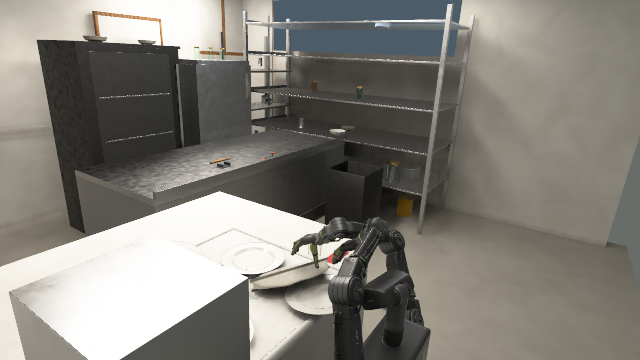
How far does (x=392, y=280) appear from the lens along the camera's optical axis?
3.890ft

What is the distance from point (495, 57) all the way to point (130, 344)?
15.107 ft

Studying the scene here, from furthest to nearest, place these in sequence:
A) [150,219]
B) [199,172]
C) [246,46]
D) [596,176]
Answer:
[246,46] → [596,176] → [199,172] → [150,219]

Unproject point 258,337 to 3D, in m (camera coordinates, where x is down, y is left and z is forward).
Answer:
(0.521, 0.203, 1.244)

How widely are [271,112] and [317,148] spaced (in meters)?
2.405

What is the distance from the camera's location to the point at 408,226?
4.389 metres

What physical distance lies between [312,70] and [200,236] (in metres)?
4.147

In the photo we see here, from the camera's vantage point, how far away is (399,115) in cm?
502.3

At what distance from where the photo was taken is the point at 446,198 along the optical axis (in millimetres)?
4939

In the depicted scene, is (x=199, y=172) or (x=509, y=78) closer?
(x=199, y=172)

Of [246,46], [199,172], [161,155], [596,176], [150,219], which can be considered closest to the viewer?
[150,219]

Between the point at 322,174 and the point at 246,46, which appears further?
the point at 246,46

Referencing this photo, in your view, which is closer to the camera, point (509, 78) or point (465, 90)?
point (509, 78)

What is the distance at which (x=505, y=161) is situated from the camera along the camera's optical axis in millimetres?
4439

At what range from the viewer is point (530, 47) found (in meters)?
4.035

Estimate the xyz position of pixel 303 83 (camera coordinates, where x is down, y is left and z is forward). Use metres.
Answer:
(-1.474, 0.252, 5.743)

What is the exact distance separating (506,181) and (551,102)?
3.263ft

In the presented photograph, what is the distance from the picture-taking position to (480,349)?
8.355 feet

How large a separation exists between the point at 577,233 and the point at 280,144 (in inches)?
137.01

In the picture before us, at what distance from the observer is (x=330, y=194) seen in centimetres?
410.3

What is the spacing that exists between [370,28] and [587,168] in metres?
2.924

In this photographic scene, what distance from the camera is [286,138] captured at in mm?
4609

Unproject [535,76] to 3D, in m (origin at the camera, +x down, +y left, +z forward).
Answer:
(-1.121, -2.334, 4.072)
